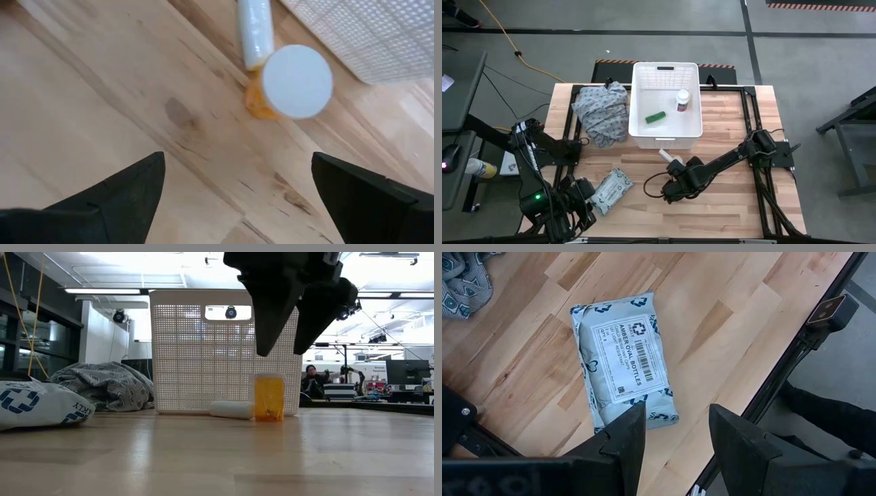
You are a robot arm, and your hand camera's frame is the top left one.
(1) Is the white cap @ [290, 85] in front of the white tube @ [253, 30], as seen from the camera?
Solution: yep
(2) The spot at [195, 113] is how far from the camera?
Solution: 190 mm
(3) Tell me how far into the scene the spot at [337, 73] sits, measured from the camera.
Solution: 208 mm
(4) If I'm looking through this camera, how far away is the spot at [54, 165]?
Solution: 174 mm
(5) What's the depth of the spot at [83, 50] in this frame?
Solution: 181 mm
(6) Which one is more distant from the lens: the spot at [184, 18] or the spot at [258, 93]?
Solution: the spot at [184, 18]
(7) how far the white cap @ [290, 85] from the white tube @ [253, 30]
Solution: 72 mm
